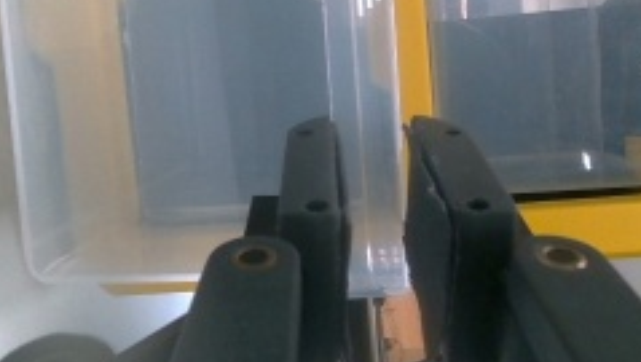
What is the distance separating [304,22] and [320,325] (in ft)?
0.336

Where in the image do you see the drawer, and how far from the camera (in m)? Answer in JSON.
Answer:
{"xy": [159, 52], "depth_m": 0.164}

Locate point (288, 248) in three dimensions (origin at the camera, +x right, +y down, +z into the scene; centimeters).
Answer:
(-0.4, 0.8, 7.2)

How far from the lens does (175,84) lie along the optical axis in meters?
0.165

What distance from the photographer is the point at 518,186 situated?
177 mm

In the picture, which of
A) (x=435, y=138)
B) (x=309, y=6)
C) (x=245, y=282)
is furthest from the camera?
(x=309, y=6)

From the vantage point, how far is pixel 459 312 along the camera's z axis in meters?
0.080

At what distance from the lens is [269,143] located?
16.5 cm

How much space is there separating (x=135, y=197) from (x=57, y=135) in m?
0.032

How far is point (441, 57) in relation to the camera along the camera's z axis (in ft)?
0.574

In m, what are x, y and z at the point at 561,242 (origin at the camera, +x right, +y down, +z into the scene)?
(0.030, 0.008, 0.073)

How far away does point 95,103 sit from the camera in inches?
6.36

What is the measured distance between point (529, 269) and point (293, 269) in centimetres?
2.7

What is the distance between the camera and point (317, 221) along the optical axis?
0.077 meters

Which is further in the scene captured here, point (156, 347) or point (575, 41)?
point (575, 41)

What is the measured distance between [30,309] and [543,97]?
160 millimetres

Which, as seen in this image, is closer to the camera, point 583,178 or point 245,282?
point 245,282

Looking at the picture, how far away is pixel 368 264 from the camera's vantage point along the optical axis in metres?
0.096
